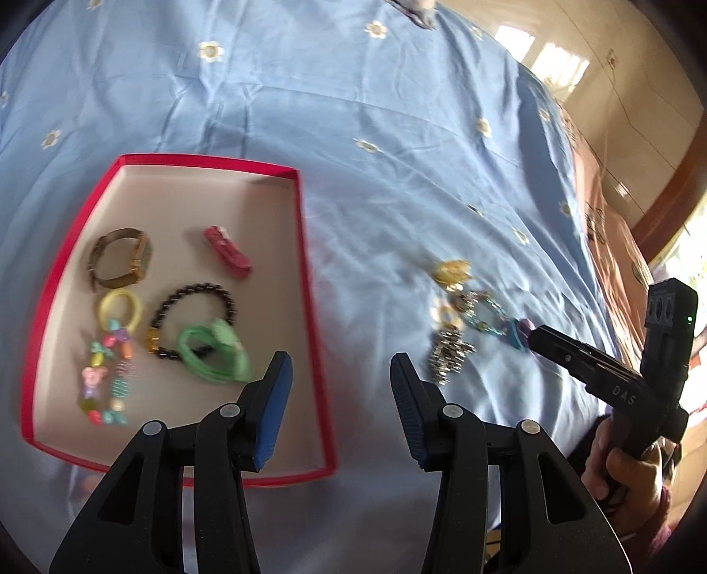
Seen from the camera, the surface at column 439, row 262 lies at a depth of 12.0 in.
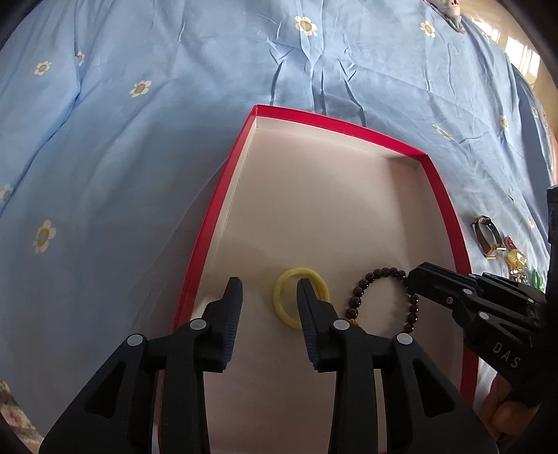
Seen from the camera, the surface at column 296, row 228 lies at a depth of 6.1 in.
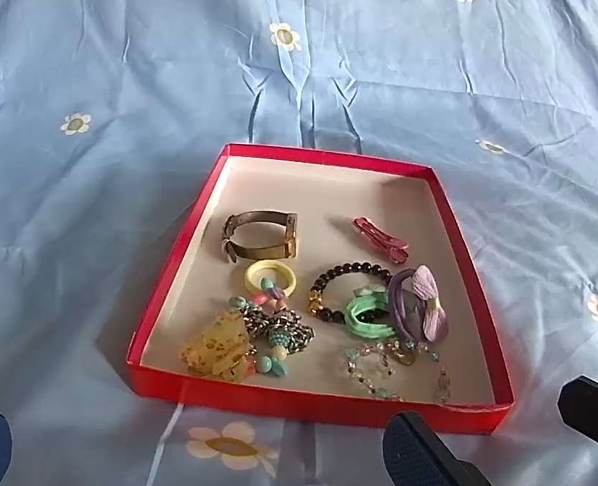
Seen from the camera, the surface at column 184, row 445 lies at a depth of 7.5 in.
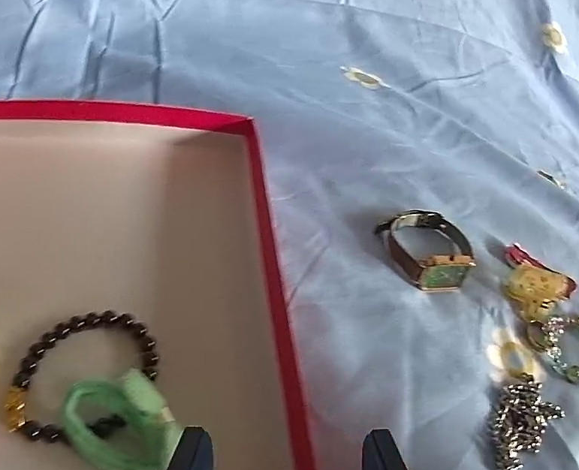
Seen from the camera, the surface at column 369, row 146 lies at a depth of 13.5 in.
